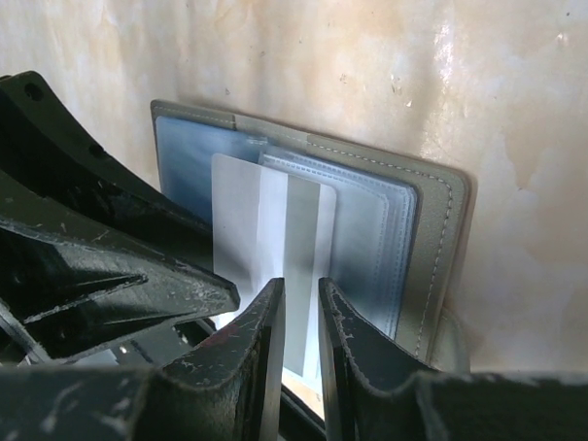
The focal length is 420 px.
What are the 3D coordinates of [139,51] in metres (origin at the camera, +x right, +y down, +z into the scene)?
(-0.083, -0.091, 0.232)

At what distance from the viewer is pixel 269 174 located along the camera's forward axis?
152 millimetres

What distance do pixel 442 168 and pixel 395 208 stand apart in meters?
0.02

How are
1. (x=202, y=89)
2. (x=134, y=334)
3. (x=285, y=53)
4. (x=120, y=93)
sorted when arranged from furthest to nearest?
(x=120, y=93) → (x=202, y=89) → (x=134, y=334) → (x=285, y=53)

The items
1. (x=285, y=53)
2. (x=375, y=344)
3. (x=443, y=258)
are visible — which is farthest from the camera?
(x=285, y=53)

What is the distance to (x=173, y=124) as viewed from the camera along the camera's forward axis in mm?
187

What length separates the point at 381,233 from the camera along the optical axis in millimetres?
131

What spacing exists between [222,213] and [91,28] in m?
0.18

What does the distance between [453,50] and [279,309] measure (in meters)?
0.08

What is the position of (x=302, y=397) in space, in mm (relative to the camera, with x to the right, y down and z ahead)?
(4, 85, 198)

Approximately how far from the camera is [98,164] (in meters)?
0.18

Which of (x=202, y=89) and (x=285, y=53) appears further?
(x=202, y=89)

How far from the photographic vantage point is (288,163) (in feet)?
0.49

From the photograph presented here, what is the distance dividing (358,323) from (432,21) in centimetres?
7.8

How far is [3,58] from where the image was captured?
0.48 meters

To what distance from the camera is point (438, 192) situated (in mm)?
116

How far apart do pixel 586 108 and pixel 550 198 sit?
0.02 metres

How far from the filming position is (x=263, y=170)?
0.504 ft

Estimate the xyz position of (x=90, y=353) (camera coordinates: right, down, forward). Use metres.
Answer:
(-0.083, 0.055, 0.175)

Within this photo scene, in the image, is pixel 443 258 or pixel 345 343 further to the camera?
pixel 443 258

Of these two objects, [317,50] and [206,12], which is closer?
[317,50]

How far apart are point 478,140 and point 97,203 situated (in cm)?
15.2

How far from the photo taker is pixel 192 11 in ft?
0.61
